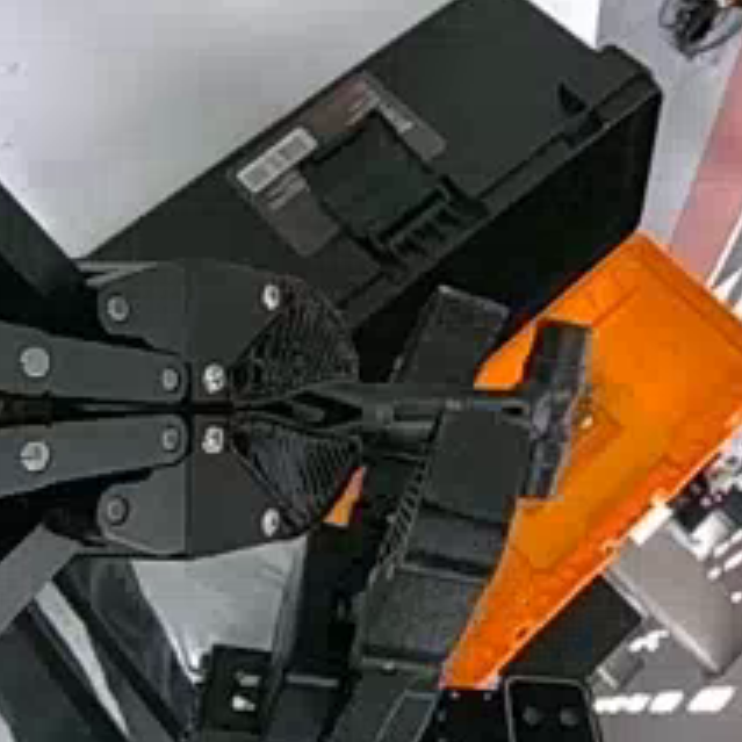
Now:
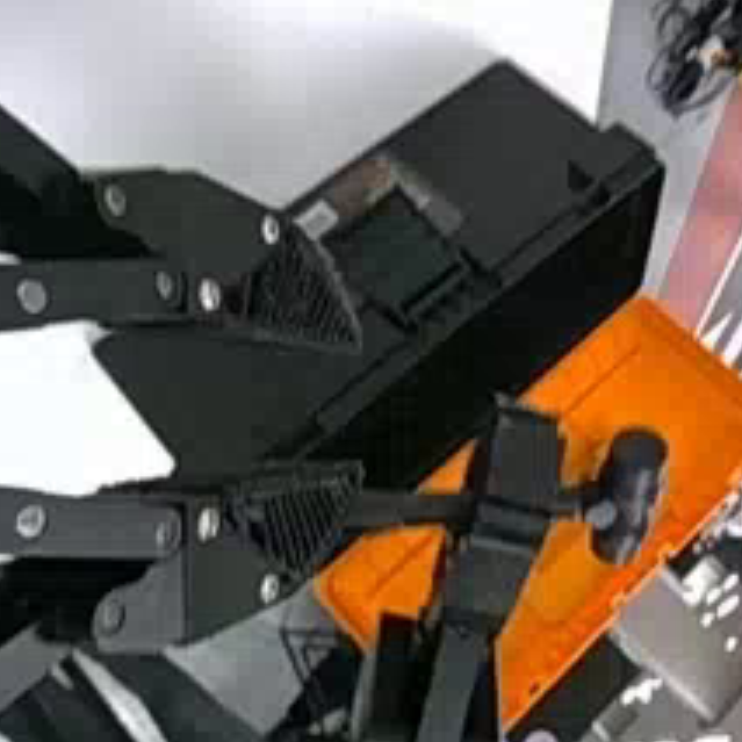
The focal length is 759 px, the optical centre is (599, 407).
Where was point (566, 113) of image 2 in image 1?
[558, 30]
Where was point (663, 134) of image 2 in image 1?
[676, 78]
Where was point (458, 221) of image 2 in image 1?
[440, 147]
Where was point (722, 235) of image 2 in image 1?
[736, 185]
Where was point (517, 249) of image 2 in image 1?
[503, 176]
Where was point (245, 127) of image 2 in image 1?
[212, 41]
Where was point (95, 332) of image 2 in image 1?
hidden
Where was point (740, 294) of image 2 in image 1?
out of view
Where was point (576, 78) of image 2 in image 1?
[573, 0]
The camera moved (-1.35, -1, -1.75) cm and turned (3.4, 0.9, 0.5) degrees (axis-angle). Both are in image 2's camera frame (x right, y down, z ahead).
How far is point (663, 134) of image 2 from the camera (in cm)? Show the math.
In image 1: (676, 78)
Lens distortion: small
Corrected for the turn = (676, 78) rotated by (-3.4, -0.9, -0.5) degrees = (660, 130)
Disparity in y = 130 - 134 = -4 px, too small to triangulate
Estimated depth: about 267.5 cm
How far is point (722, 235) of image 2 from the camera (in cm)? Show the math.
In image 1: (736, 185)
Lens distortion: small
Corrected for the turn = (736, 185) rotated by (-3.4, -0.9, -0.5) degrees = (720, 233)
Disparity in x = 720 - 722 = -2 px, too small to triangulate
Estimated depth: about 412.7 cm
